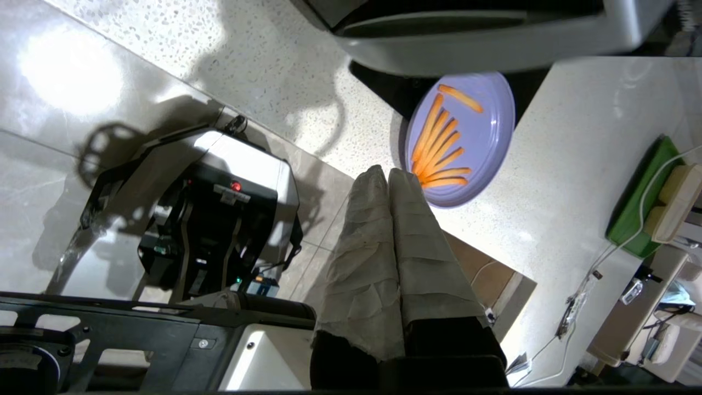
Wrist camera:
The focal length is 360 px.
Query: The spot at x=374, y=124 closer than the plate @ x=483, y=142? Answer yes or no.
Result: yes
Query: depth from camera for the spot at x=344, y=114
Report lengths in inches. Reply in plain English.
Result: The depth of the spot at x=344, y=114 is 16.0 inches.
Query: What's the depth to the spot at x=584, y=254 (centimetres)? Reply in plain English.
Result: The z-distance from the camera to the spot at x=584, y=254 is 86.4 centimetres.
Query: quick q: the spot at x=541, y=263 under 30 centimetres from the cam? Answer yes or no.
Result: no
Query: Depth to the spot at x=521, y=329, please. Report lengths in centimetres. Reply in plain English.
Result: From where the picture was taken, the spot at x=521, y=329 is about 83.9 centimetres away.
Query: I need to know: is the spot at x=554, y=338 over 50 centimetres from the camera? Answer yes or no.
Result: yes
